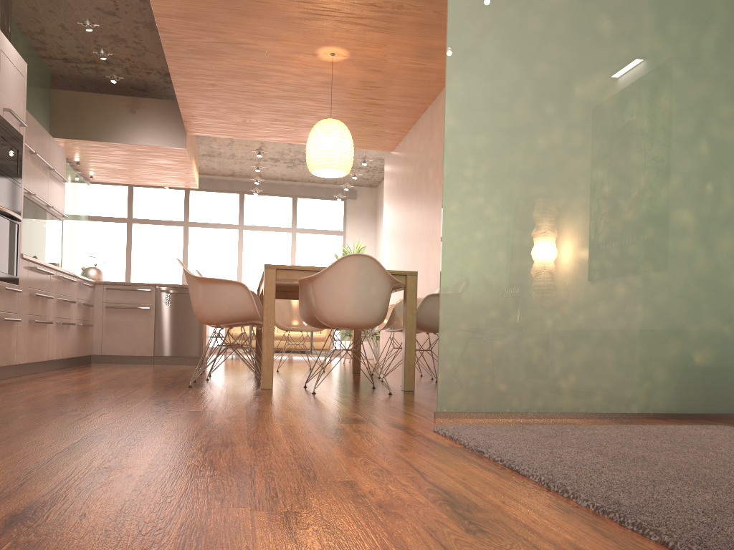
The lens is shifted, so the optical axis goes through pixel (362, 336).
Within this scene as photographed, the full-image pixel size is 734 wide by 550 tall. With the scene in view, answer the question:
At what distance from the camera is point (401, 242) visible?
7.60 m

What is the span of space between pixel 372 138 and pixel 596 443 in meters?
6.30

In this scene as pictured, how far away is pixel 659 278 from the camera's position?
301cm

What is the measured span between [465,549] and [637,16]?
9.59ft

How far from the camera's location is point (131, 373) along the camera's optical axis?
5.35 meters

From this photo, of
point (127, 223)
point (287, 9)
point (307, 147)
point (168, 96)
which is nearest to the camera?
point (287, 9)

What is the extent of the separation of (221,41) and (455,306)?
374 centimetres

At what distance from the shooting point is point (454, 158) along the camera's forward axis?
2817mm

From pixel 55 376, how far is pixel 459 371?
3364mm

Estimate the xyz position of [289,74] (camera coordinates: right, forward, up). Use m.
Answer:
(-0.67, 5.90, 2.44)

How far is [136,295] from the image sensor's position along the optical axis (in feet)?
22.8

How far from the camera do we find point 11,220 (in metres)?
4.37

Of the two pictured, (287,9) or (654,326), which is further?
(287,9)

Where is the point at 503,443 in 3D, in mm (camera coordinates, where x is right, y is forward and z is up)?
(449, 2014, -342)

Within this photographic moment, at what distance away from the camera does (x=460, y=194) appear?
282cm

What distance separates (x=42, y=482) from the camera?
142cm

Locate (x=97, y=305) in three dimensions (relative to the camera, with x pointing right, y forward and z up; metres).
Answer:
(-2.88, 6.87, 0.34)

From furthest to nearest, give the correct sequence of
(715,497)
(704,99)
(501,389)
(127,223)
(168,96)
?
1. (127,223)
2. (168,96)
3. (704,99)
4. (501,389)
5. (715,497)

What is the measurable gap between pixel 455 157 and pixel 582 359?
1.10m

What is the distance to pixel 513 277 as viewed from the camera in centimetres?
287

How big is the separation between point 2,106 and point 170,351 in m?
3.32

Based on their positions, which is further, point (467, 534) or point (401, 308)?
point (401, 308)

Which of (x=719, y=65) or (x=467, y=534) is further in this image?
(x=719, y=65)
